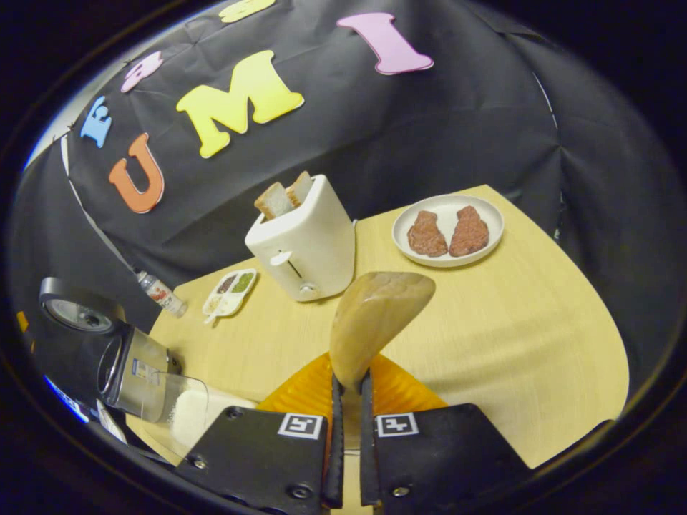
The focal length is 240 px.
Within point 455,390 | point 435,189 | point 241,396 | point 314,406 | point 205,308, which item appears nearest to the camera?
point 314,406

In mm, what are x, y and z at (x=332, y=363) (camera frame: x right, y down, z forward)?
(-6, 59, 103)

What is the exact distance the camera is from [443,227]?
0.38 m

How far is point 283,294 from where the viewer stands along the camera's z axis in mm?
448

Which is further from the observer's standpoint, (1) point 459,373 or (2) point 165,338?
(2) point 165,338

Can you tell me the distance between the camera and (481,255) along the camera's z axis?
0.29 m

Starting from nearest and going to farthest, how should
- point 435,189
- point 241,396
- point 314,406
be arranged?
point 314,406 → point 241,396 → point 435,189

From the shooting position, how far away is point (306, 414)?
7.4cm

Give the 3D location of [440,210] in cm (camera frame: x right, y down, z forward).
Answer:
(18.9, -10.5, 41.5)

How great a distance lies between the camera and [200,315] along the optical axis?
1.760 ft

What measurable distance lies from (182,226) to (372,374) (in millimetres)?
851

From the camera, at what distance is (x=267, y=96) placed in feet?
1.50

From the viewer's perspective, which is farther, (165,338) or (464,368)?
(165,338)

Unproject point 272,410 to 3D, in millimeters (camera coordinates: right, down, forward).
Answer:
(-31, 74, 74)

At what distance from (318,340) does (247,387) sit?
157mm

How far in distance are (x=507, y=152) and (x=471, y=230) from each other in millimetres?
432

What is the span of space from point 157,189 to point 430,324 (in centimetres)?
90.5

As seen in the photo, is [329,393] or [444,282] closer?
[329,393]

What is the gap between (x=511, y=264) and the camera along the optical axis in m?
0.27

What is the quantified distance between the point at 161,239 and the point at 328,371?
0.93m

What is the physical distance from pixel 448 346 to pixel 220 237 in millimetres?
764

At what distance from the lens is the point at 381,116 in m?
0.49

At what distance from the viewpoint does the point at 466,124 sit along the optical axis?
1.510 ft
